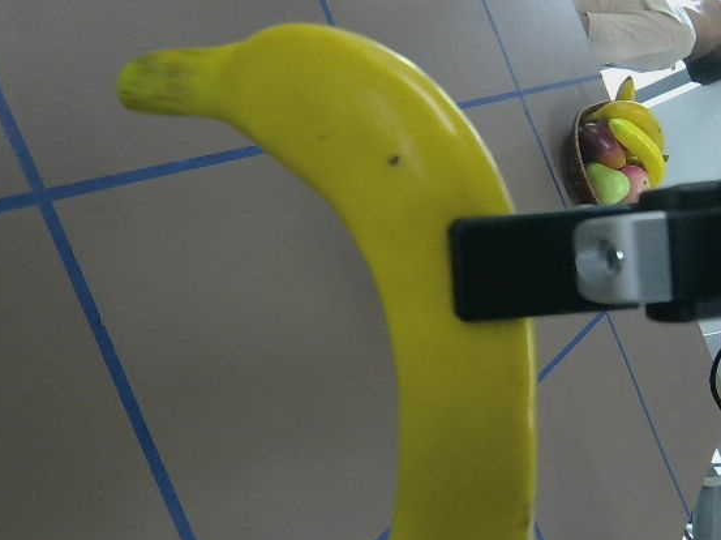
Prompt: How far into the scene is the spot at (509, 518), counting from the camera?
Response: 0.141 metres.

Prompt: Between the spot at (77, 58) and the spot at (509, 518), how far is it?
Response: 0.496 metres.

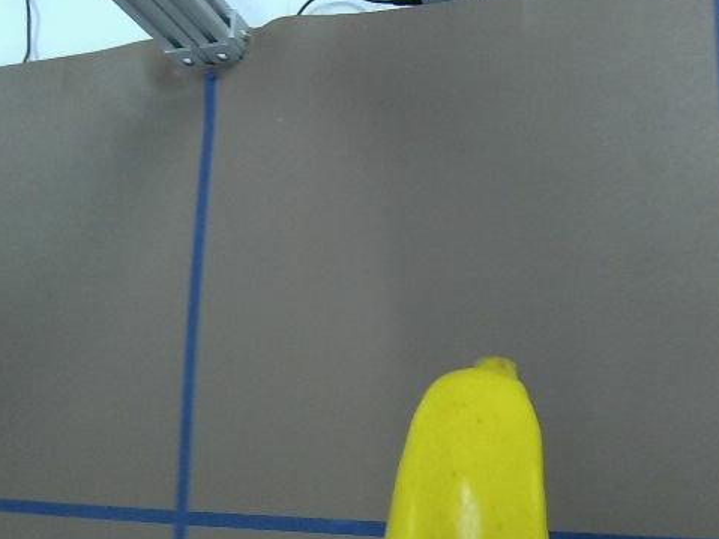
Prompt: How far into the scene is the spot at (110, 209), counting from the camera?
Response: 0.609 metres.

Prompt: Between the spot at (589, 289) and the spot at (206, 458), how far is it?
Response: 0.303 metres.

